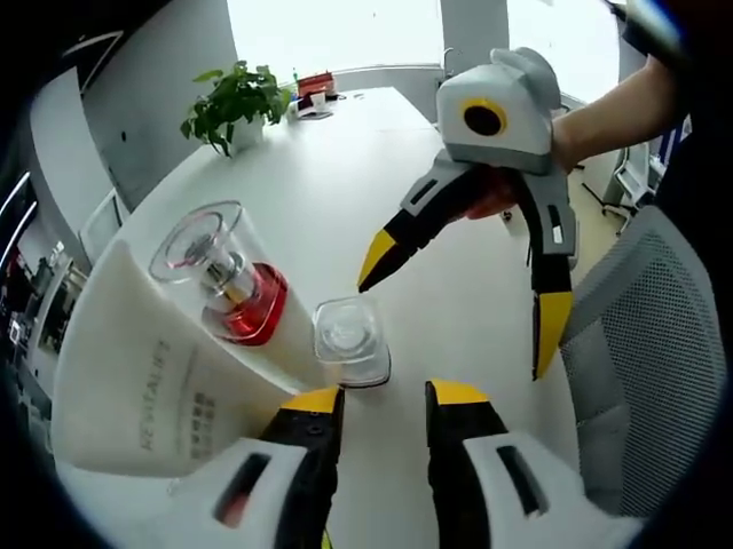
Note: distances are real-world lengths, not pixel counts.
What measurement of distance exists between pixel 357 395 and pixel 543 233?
0.181m

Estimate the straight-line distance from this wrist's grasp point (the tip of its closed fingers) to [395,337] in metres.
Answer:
0.093

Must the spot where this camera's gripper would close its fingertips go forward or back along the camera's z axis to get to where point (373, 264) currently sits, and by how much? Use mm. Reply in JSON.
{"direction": "forward", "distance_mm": 55}

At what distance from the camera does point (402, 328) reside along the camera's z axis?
8.58 inches

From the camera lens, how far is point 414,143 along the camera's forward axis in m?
0.501

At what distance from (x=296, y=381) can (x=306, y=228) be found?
245 millimetres

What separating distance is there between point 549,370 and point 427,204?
18.8cm

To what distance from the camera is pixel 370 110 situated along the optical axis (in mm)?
790

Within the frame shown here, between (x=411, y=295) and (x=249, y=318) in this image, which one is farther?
(x=411, y=295)

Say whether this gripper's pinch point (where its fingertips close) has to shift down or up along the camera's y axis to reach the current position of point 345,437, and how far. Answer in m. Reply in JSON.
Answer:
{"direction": "down", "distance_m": 0.080}

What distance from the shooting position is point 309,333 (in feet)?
0.411

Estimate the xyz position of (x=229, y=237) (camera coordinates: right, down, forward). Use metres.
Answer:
(-0.051, -0.013, 0.076)

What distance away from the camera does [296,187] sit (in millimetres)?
417

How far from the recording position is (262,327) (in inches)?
3.54

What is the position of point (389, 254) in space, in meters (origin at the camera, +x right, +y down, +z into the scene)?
(0.014, -0.014, 0.176)

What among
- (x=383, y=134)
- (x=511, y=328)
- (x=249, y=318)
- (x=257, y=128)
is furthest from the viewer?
(x=257, y=128)

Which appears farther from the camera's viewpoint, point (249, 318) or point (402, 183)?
point (402, 183)

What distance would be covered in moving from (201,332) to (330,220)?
288 mm

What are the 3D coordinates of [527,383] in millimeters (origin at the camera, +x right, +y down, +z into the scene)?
(139, 98, 165)

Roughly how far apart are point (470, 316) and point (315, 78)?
59.43 inches

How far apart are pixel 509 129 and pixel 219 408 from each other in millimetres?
184

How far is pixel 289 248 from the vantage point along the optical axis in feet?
1.001

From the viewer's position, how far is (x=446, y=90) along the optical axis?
4.18 inches

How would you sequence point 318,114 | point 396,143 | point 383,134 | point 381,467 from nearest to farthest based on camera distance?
point 381,467 < point 396,143 < point 383,134 < point 318,114

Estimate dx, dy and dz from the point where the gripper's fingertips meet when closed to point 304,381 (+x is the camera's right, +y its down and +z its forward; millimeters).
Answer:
(-37, 14, 5)

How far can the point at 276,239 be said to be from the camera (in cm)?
32.1

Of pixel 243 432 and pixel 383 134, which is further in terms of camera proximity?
pixel 383 134
